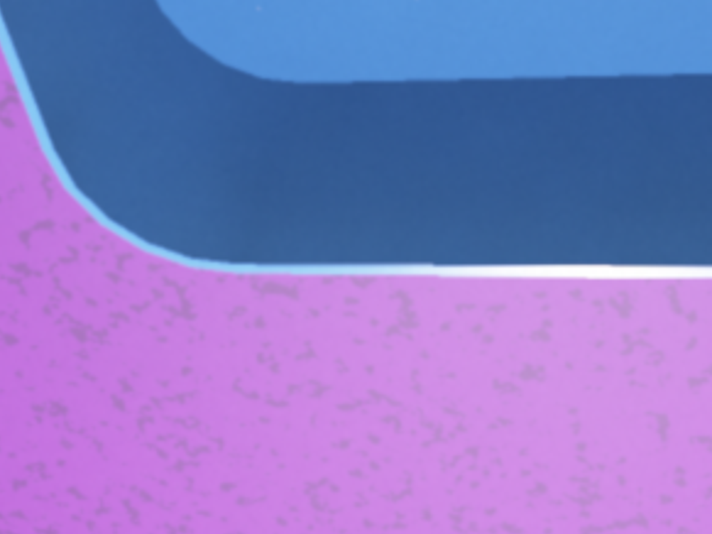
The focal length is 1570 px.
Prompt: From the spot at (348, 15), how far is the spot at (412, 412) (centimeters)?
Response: The straight-line distance between the spot at (348, 15) and the spot at (412, 412) is 13.8 centimeters.

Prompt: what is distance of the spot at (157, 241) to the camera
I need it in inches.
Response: Looking through the camera, the spot at (157, 241) is about 13.0 inches away.

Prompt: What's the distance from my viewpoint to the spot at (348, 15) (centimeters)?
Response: Looking through the camera, the spot at (348, 15) is about 35.5 centimeters away.

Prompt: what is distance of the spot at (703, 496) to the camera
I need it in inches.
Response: In camera coordinates, the spot at (703, 496) has a depth of 17.7 inches.

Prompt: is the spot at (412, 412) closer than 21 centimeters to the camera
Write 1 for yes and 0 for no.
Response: 0

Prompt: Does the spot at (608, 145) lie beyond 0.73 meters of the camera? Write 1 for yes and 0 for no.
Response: 0

